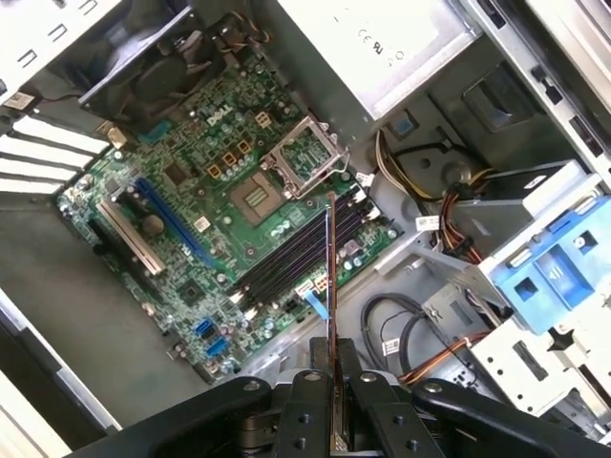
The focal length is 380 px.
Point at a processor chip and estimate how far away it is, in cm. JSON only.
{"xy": [255, 197], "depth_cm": 36.7}
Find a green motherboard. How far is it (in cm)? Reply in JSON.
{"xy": [206, 223], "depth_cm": 36.9}
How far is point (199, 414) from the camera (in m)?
0.092
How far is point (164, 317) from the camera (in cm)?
37.5
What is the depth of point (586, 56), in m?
0.201
